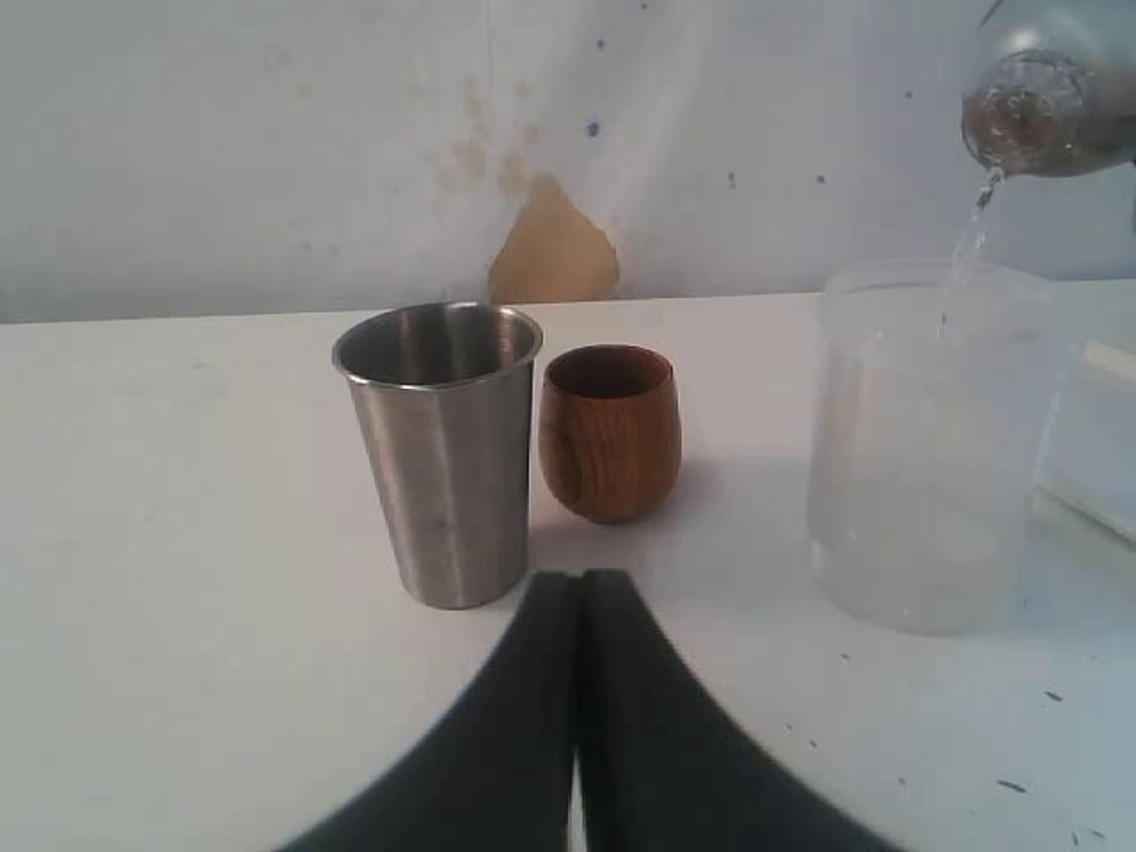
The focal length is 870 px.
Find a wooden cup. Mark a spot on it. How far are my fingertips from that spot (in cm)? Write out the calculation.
Where the fingertips would meet: at (577, 619), depth ≈ 12.0 cm
Wooden cup: at (609, 407), depth ≈ 42.2 cm
Ahead = object depth − fingertip depth = 42.2 − 12.0 = 30.2 cm
Right of the fingertips ≈ 2.0 cm
Down from the fingertips ≈ -2.2 cm
Total distance = √(ahead² + right² + down²) = √(30.2² + 2.0² + (-2.2)²) = 30.3 cm
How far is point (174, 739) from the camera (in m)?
0.346
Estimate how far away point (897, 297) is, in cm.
37.2
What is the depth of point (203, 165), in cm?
69.2
